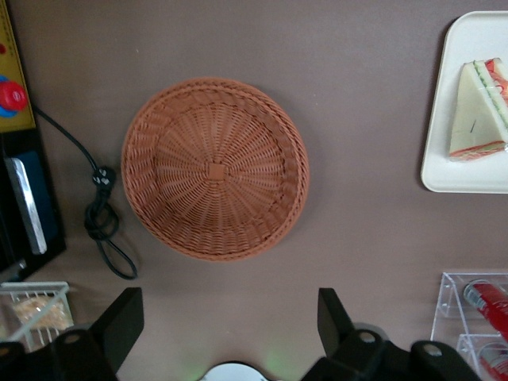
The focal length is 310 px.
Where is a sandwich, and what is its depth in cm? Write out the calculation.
Pixel: (480, 121)
Edge pixels: (478, 61), (478, 157)
Apparent span = 157 - 61 = 96 px
Real span ≈ 14.3 cm
Distance from the camera = focal length * real span / apparent span = 310 * 14.3 / 96 = 46.2 cm
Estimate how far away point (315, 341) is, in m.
0.634
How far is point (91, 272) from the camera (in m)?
0.611
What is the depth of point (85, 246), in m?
0.592
